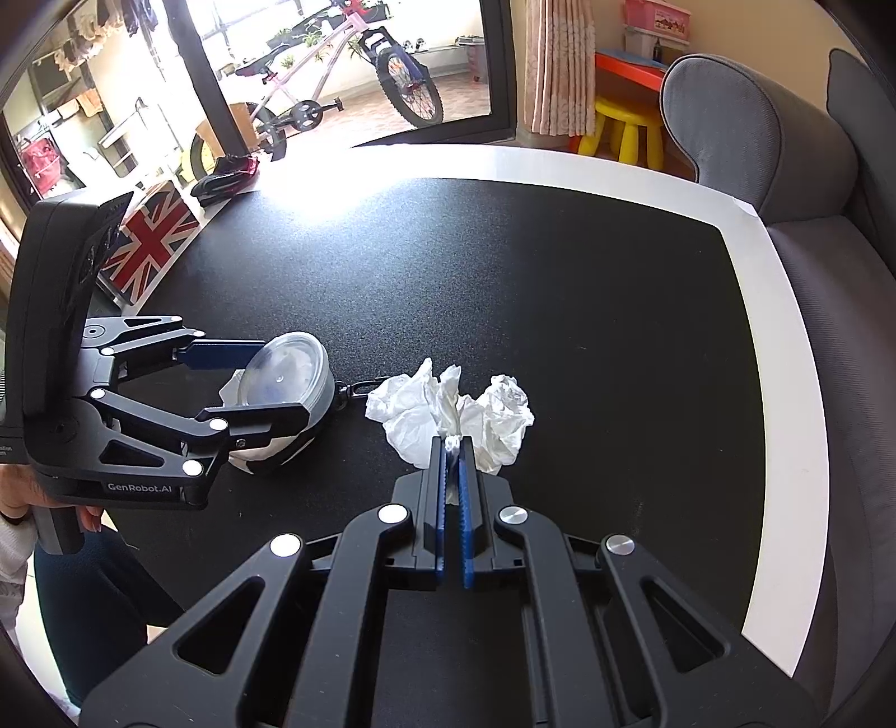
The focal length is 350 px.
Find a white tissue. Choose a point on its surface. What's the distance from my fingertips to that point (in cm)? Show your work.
Where the fingertips would meet: pixel (450, 458), depth ≈ 12.9 cm
White tissue: pixel (418, 407), depth ≈ 14.3 cm
Ahead = object depth - fingertip depth = 14.3 - 12.9 = 1.4 cm
Right of the fingertips ≈ -1.3 cm
Down from the fingertips ≈ -1.8 cm
Distance = sqrt(ahead^2 + right^2 + down^2) = sqrt(1.4^2 + (-1.3)^2 + (-1.8)^2) = 2.6 cm
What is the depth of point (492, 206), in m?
0.286
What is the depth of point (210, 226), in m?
0.379
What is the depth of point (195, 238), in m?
0.373
